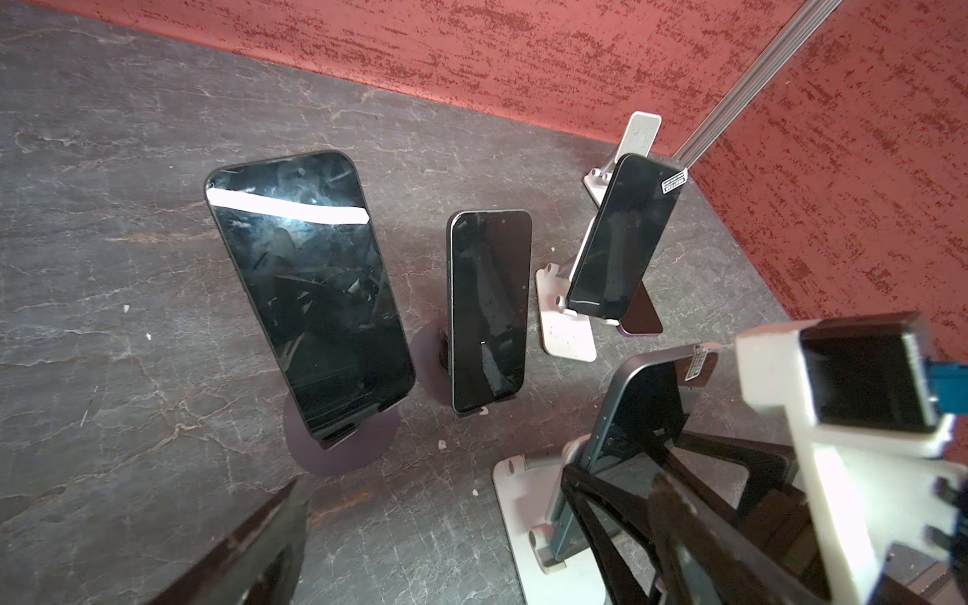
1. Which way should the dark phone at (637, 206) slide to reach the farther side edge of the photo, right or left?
Left.
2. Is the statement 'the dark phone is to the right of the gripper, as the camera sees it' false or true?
True.
